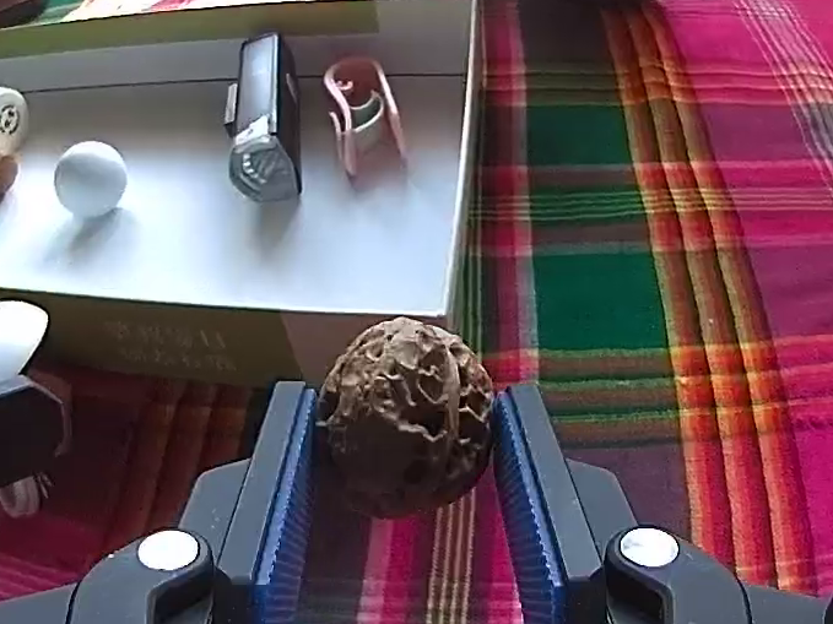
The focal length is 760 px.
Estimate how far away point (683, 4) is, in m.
0.326
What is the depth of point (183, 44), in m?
0.296
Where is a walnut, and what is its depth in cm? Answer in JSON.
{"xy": [406, 402], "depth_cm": 10.8}
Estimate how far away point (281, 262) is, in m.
0.230
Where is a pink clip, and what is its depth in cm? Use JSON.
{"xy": [358, 87], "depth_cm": 27.0}
